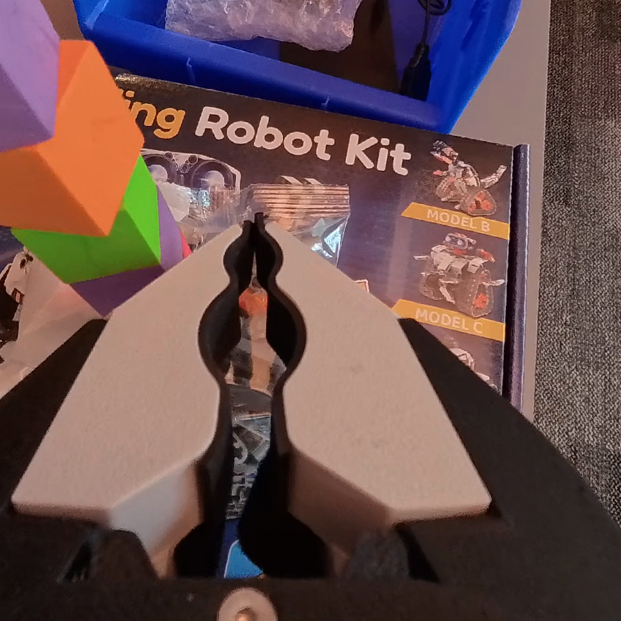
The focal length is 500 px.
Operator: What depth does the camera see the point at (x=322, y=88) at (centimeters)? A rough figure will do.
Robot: 25 cm
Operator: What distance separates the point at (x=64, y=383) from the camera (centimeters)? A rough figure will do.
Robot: 8 cm
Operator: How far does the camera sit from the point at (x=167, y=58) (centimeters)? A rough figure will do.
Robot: 26 cm
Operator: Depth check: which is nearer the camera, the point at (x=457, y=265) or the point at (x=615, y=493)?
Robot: The point at (x=457, y=265)
